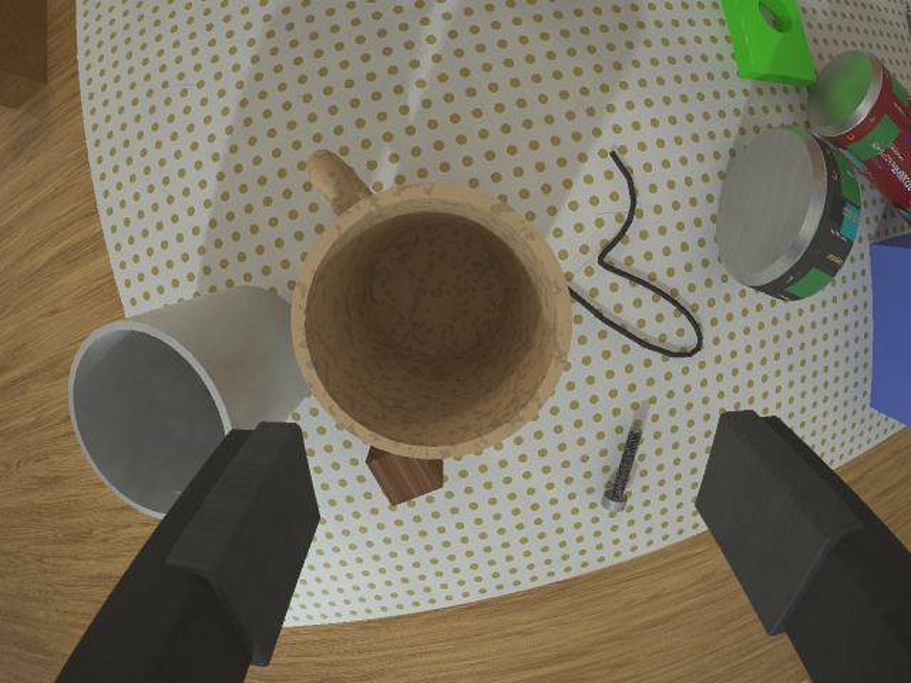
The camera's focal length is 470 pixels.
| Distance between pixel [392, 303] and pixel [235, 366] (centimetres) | 9.5 centimetres |
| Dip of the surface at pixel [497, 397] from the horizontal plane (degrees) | 87 degrees |
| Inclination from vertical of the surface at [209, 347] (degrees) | 0 degrees |
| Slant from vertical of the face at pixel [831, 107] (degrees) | 0 degrees |
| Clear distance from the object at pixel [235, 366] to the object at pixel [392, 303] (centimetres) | 2.8 centimetres |
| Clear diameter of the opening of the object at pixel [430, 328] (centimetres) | 7.8 centimetres |
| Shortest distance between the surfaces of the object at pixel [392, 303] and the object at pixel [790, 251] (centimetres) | 10.5 centimetres |
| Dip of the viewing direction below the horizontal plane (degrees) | 77 degrees |
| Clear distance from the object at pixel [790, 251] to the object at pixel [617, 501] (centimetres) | 9.7 centimetres |
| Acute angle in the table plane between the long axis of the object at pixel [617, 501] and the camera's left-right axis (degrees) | 81 degrees |
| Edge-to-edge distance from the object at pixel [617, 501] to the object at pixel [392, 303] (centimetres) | 9.3 centimetres |
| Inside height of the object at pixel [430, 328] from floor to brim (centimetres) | 9.4 centimetres |
